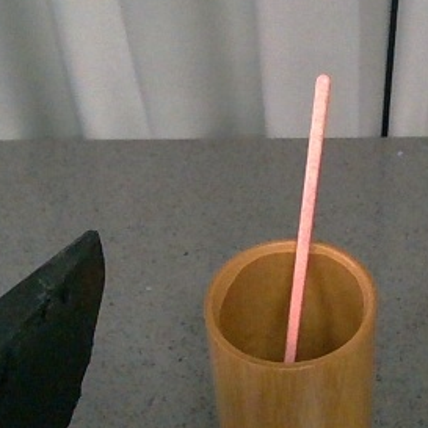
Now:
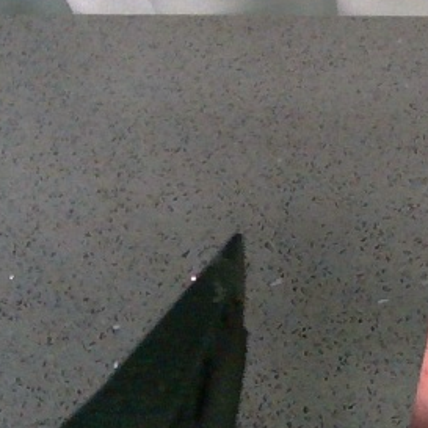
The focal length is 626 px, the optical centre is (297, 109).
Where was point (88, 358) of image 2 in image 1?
[137, 299]
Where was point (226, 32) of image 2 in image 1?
[199, 146]
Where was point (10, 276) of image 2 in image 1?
hidden
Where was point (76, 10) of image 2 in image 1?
[94, 136]
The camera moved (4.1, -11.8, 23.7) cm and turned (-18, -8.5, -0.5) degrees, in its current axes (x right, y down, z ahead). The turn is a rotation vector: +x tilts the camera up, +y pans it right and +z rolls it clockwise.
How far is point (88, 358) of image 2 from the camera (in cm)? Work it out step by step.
Match in image 1: (137, 299)
Lens distortion: small
Without the rotation = (137, 299) rotated by (18, 8.5, 0.5) degrees = (238, 93)
Parallax in y = 93 − 358 = -265 px
Pixels from centre = 93 − 109 = -16 px
Depth = (focal length × move down − pixels from centre × move ahead) / parallax = (626 × (-11.8) − (-16) × 23.7) / (-265) = (-7386.8 − (-379.2)) / (-265) = -7007.6 / (-265) = 26.4 cm
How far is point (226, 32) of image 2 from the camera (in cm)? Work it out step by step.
Match in image 1: (199, 146)
Lens distortion: small
Without the rotation = (199, 146) rotated by (18, 8.5, 0.5) degrees = (292, -54)
Parallax in y = -54 − 32 = -86 px
Pixels from centre = -54 − 109 = -163 px
Depth = (focal length × move down − pixels from centre × move ahead) / parallax = (626 × (-11.8) − (-163) × 23.7) / (-86) = (-7386.8 − (-3863.1)) / (-86) = -3523.7 / (-86) = 41.0 cm
